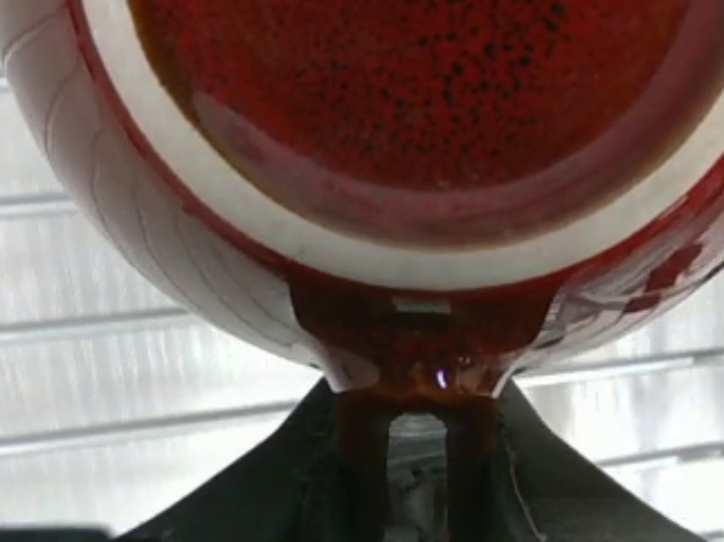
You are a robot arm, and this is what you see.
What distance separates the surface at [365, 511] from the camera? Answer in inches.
4.1 inches.
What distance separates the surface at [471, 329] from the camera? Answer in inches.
4.1 inches.
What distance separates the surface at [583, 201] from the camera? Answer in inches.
3.9 inches.
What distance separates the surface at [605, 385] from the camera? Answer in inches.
9.8 inches.
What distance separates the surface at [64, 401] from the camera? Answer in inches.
8.6 inches.
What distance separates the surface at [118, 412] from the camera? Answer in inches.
8.7 inches.
